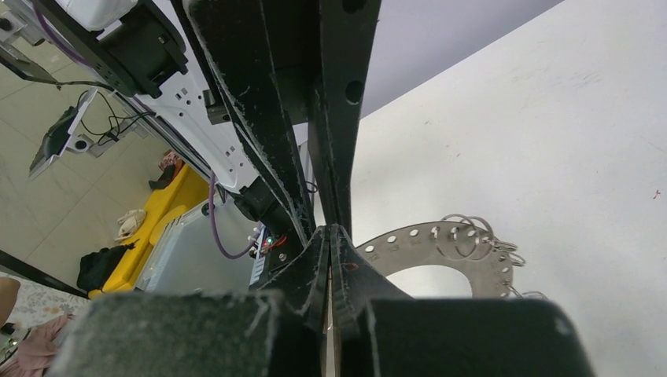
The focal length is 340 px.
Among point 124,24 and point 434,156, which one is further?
point 434,156

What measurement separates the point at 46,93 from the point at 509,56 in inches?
129.79

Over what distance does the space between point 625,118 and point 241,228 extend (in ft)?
2.256

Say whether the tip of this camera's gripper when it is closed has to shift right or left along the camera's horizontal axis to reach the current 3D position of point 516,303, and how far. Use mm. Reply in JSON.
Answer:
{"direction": "right", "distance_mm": 19}

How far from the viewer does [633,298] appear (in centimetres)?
27.8

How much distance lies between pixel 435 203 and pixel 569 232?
0.557 ft

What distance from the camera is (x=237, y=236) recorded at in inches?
29.54

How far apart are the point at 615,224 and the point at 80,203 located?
3173mm

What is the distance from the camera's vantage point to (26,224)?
2.229 meters

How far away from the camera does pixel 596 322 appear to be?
0.918 ft

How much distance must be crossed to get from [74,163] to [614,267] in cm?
331.3

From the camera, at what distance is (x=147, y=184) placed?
3.225 m

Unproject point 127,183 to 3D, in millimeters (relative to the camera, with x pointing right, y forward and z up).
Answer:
(-1863, 3046, 72)

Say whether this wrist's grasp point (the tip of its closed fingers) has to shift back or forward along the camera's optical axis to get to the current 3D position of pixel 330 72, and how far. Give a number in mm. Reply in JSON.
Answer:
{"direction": "back", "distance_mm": 28}

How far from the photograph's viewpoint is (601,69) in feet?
1.550

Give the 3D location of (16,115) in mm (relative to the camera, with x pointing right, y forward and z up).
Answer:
(-2254, 2387, 536)

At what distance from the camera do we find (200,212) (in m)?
0.981

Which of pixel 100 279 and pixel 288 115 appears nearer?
pixel 288 115

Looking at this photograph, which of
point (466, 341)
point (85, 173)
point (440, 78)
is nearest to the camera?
point (466, 341)

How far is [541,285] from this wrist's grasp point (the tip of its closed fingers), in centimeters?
27.6

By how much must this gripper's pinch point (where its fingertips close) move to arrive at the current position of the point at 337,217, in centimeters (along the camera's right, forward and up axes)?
(0.3, 0.3, 0.6)

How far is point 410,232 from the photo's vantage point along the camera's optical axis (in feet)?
0.565

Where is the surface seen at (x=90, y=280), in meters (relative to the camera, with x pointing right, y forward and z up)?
(-1.657, 2.283, -0.608)

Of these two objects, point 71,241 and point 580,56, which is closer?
point 580,56

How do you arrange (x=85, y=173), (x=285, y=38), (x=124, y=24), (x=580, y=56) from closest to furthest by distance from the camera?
(x=285, y=38) < (x=124, y=24) < (x=580, y=56) < (x=85, y=173)

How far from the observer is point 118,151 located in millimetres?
3083

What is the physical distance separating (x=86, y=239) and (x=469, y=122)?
289.3 centimetres
